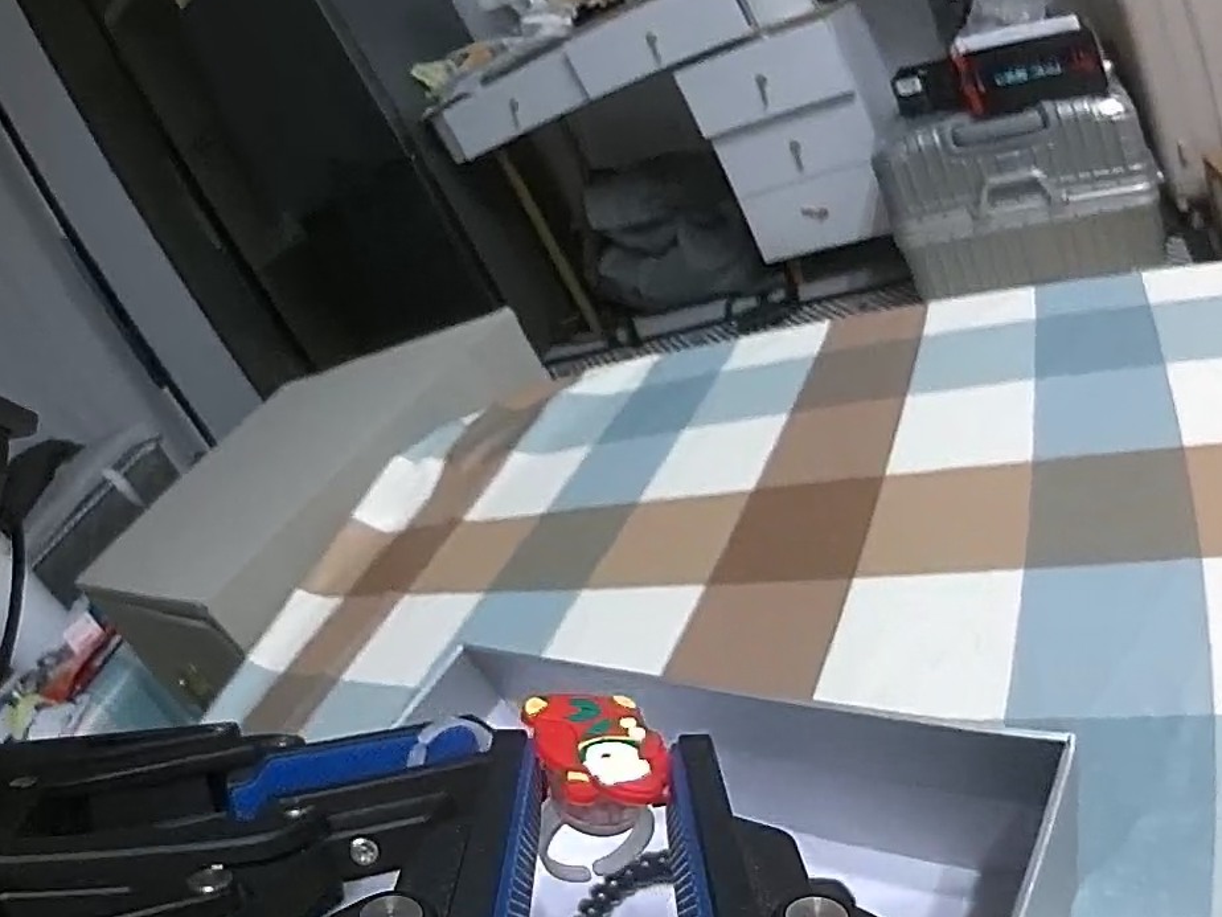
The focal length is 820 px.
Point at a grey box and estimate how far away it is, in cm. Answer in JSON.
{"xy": [946, 830], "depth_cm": 17.1}
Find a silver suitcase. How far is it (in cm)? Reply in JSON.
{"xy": [1056, 191], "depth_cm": 105.2}
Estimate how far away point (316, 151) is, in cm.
189.0
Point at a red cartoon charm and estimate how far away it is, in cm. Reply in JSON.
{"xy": [607, 770], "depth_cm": 11.4}
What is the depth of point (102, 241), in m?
2.524
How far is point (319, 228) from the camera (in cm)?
210.0
